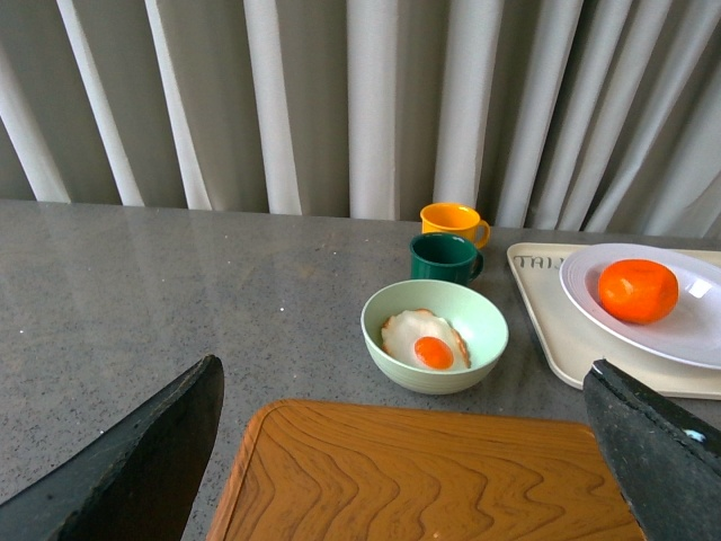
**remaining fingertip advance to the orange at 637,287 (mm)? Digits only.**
309

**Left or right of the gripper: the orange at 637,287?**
right

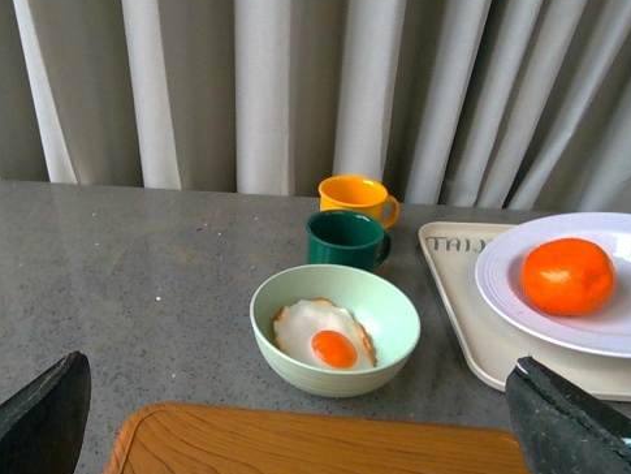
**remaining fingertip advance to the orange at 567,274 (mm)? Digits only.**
309

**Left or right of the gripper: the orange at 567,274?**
right

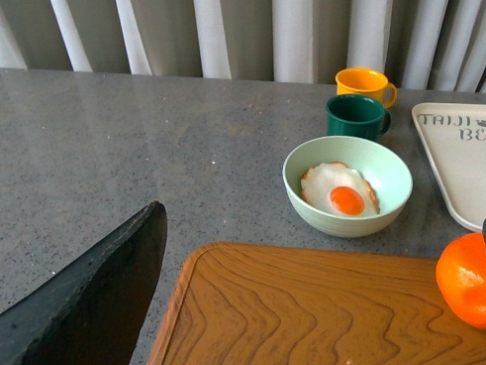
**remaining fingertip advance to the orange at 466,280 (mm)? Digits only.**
117

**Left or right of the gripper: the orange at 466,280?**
right

